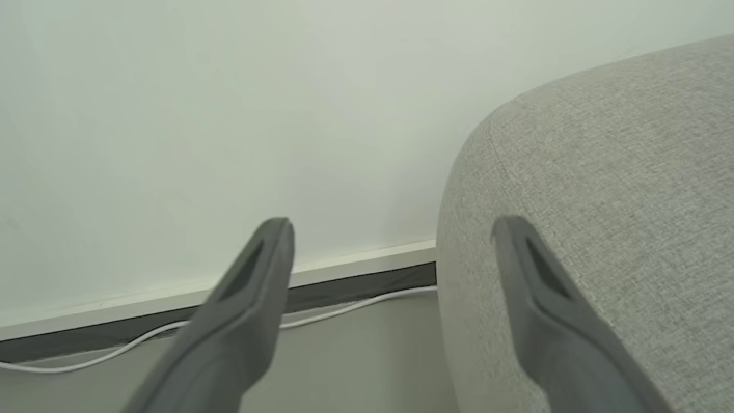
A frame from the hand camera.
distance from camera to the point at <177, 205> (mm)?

Roughly 504 mm

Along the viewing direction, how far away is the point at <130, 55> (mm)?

Roughly 412 mm

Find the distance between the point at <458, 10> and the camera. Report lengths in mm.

Roughly 413 mm

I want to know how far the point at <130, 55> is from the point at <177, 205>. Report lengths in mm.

Roughly 152 mm

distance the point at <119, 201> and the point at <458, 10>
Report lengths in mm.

Roughly 358 mm

